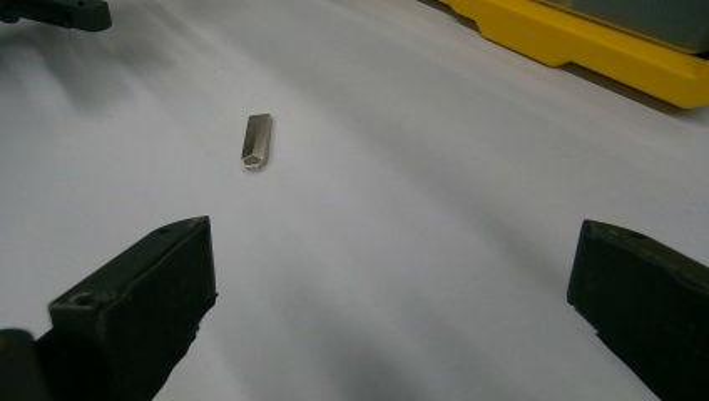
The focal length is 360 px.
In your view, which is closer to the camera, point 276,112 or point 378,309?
point 378,309

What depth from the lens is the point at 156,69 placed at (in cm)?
24.7

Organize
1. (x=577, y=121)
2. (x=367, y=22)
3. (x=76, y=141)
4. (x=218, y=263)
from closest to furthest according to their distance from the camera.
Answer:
(x=218, y=263) < (x=577, y=121) < (x=76, y=141) < (x=367, y=22)

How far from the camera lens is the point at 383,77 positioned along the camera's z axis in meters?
0.219

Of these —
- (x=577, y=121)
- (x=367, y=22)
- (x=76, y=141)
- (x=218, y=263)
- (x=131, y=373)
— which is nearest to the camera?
(x=131, y=373)

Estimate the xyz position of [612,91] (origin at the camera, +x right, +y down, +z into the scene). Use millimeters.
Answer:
(140, -59, 195)

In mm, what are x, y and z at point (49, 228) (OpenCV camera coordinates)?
(-149, 14, 176)

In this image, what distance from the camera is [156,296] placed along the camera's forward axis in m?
0.066

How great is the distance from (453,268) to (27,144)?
25.1 centimetres

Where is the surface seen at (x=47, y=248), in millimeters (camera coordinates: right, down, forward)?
(-144, 22, 169)

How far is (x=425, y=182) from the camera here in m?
0.171

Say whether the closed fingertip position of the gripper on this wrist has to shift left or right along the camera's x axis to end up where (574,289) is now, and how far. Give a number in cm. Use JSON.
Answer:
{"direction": "right", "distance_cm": 4.5}

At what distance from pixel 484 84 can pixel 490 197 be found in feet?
0.263

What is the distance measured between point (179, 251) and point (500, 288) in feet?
0.377

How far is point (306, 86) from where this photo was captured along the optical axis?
22.1cm

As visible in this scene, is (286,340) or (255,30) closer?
(286,340)

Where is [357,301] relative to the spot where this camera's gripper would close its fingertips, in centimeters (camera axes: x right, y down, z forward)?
(-0.8, 3.3, 2.9)

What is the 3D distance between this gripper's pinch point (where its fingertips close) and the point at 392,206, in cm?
5.4

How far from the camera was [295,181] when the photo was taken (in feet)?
0.587

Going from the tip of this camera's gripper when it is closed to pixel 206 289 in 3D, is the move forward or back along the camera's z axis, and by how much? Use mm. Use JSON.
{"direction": "back", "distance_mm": 29}

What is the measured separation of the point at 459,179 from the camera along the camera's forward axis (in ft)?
0.559

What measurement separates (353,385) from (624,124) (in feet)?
0.587

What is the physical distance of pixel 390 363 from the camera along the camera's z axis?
5.01 inches

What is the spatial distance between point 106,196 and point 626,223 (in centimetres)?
24.3

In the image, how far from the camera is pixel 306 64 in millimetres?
234

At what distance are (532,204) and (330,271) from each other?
0.093m
